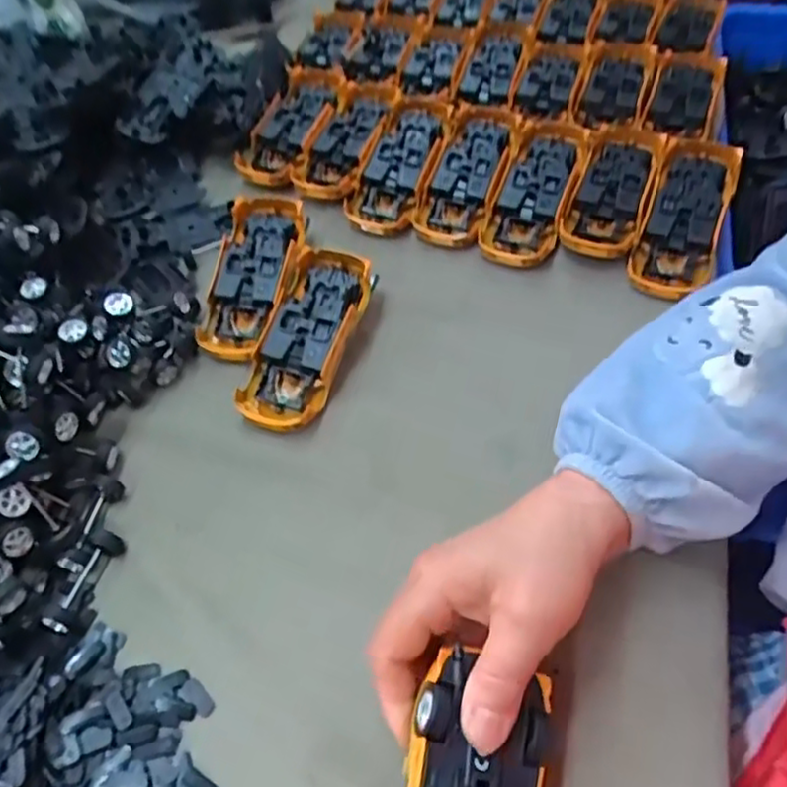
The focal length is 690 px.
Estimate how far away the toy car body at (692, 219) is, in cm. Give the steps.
Endpoints: (703, 140), (662, 299)
True size ≈ 11.8 cm
Size in pixels = √((703 − 662)² + (299 − 140)²) = 164 px
Distance = focal length × true size / size in pixels = 690 × 11.8 / 164 = 49.6 cm
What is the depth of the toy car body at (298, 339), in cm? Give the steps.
Endpoints: (351, 254), (267, 430)
True size ≈ 12.9 cm
Size in pixels = √((351 − 267)² + (430 − 254)²) = 195 px
Distance = focal length × true size / size in pixels = 690 × 12.9 / 195 = 45.6 cm
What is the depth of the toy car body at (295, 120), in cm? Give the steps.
Endpoints: (321, 70), (253, 184)
True size ≈ 11.6 cm
Size in pixels = √((321 − 253)² + (184 − 70)²) = 133 px
Distance = focal length × true size / size in pixels = 690 × 11.6 / 133 = 60.2 cm
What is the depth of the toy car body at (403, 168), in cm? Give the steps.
Endpoints: (422, 101), (369, 234)
True size ≈ 11.5 cm
Size in pixels = √((422 − 369)² + (234 − 101)²) = 143 px
Distance = focal length × true size / size in pixels = 690 × 11.5 / 143 = 55.5 cm
